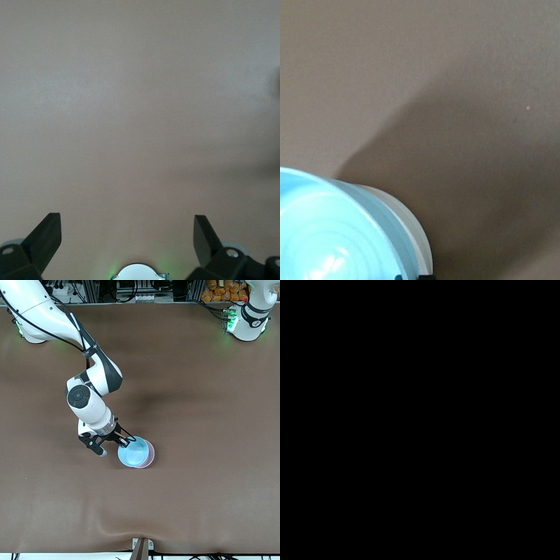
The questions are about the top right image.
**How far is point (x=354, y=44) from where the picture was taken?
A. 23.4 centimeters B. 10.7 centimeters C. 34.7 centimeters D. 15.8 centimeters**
A

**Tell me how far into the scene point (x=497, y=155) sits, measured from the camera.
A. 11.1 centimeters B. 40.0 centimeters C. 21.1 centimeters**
C

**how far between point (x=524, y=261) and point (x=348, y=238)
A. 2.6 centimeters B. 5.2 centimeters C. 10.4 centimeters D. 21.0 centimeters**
C

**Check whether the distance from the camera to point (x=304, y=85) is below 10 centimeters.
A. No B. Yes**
A

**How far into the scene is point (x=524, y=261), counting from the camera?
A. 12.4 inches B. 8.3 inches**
B

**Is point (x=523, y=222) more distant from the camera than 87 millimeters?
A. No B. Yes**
B

